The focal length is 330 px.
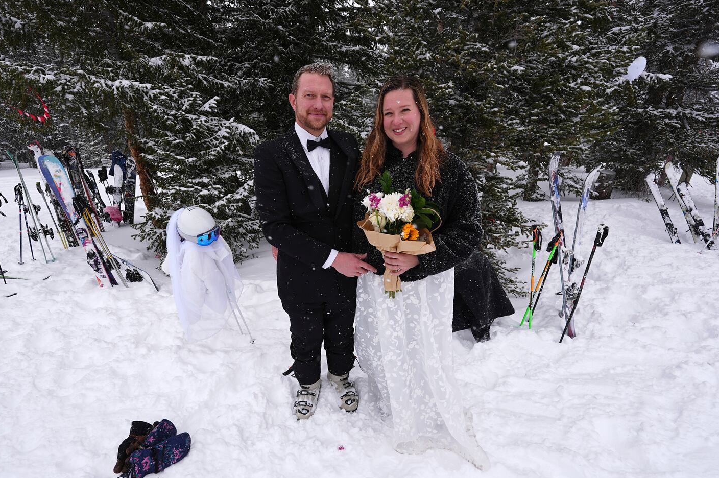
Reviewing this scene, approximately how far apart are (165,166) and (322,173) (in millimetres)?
4394

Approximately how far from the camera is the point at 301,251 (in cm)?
225

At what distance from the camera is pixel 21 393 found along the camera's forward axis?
2889 millimetres

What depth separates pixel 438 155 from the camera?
2.25m

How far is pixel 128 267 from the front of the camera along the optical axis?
203 inches

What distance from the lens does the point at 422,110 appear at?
7.04 ft

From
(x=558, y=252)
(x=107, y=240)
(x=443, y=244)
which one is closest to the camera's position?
(x=443, y=244)

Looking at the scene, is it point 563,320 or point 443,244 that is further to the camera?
point 563,320

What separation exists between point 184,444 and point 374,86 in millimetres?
5803

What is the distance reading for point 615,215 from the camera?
8.25m

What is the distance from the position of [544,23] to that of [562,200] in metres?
7.29

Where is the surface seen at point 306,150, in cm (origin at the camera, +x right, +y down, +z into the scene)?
(-39, -63, 238)

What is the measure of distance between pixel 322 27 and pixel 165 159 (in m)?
4.42

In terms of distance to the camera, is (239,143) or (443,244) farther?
(239,143)

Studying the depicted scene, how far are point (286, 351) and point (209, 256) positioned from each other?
1.36 metres

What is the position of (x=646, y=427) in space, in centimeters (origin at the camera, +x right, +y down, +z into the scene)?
(223, 148, 264)

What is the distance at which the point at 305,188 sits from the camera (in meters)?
2.35

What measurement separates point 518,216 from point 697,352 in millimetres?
2846

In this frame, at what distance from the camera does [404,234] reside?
1930 millimetres

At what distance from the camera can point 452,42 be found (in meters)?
4.61

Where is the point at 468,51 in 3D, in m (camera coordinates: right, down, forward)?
(1.53, -2.66, 4.81)

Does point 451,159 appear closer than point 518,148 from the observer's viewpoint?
Yes

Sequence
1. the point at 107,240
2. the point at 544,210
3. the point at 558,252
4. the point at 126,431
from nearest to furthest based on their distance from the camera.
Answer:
the point at 126,431
the point at 558,252
the point at 107,240
the point at 544,210
